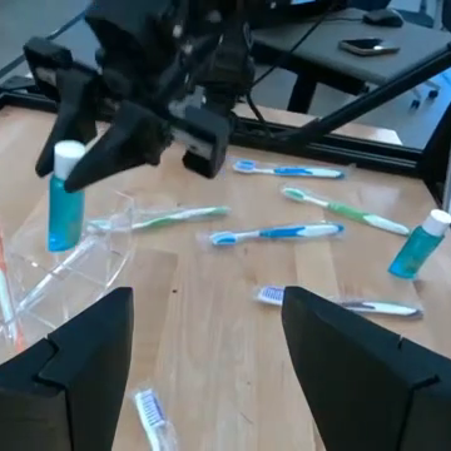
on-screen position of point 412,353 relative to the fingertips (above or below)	below
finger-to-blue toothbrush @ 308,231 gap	44.1 centimeters
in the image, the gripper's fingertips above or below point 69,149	below
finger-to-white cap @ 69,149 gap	20.1 centimeters
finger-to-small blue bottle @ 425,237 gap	43.2 centimeters
